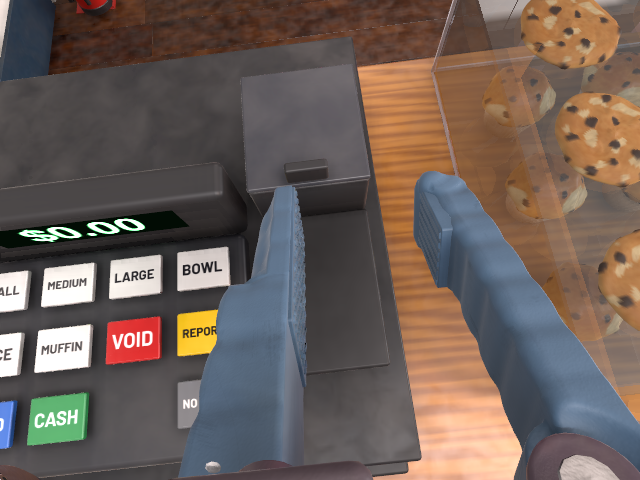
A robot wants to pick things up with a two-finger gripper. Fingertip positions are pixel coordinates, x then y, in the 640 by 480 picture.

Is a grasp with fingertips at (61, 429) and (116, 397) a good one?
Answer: No

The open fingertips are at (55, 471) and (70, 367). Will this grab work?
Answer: No

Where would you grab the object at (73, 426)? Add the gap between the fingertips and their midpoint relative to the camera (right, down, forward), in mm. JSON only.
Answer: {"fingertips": [[66, 455], [67, 380]], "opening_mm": 52, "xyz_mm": [-188, 132, 295]}

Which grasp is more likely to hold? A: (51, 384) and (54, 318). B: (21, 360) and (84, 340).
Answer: A

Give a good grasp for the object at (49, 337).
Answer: [[66, 318], [71, 380]]

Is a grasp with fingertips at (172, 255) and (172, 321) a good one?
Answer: No

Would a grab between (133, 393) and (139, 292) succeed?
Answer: No

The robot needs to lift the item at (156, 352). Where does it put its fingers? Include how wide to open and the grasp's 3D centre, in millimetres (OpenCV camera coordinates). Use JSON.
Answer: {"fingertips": [[136, 377], [138, 306]], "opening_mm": 54, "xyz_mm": [-142, 78, 309]}

